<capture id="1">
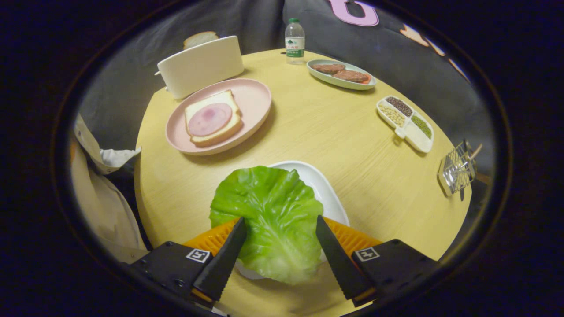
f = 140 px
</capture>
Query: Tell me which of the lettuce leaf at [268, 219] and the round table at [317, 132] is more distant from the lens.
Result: The round table
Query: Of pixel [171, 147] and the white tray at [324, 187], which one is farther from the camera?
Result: Pixel [171, 147]
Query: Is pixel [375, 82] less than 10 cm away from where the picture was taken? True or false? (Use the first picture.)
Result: False
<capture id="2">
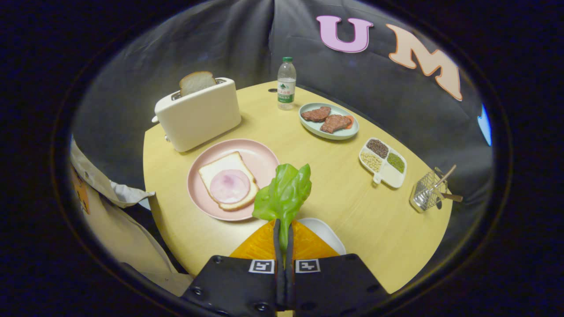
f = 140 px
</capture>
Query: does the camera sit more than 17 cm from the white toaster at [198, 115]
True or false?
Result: True
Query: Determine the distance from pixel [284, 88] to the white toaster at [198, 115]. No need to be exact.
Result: About 28 cm
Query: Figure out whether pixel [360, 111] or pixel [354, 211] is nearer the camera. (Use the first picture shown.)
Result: Pixel [354, 211]
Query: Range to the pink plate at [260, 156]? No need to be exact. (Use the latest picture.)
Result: About 33 cm
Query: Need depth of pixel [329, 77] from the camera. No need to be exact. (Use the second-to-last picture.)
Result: About 26 cm
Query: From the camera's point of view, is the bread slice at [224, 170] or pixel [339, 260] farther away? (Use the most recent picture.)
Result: The bread slice at [224, 170]
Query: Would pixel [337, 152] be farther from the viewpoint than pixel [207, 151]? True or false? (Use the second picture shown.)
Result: True
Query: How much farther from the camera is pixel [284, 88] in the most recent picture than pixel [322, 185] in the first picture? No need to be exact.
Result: 24 cm
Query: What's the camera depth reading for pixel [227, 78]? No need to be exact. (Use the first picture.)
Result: About 31 cm
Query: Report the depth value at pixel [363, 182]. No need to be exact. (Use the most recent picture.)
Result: About 32 cm
